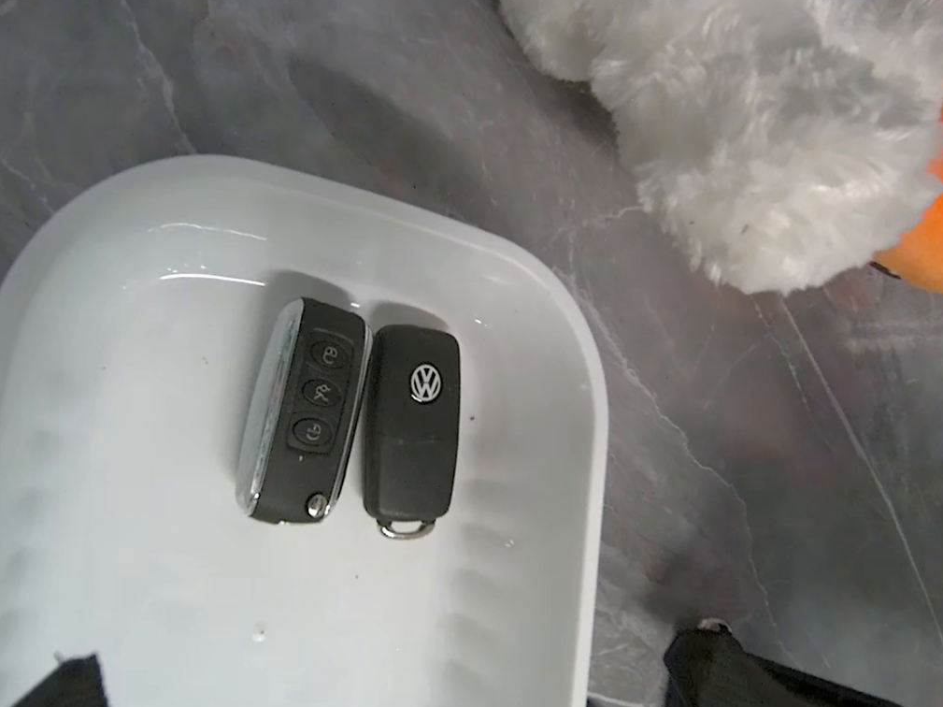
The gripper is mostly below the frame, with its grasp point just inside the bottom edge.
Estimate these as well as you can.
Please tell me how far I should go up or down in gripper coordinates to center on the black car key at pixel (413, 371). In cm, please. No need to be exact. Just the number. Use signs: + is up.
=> -2
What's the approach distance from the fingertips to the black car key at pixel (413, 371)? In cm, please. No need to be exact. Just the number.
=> 13
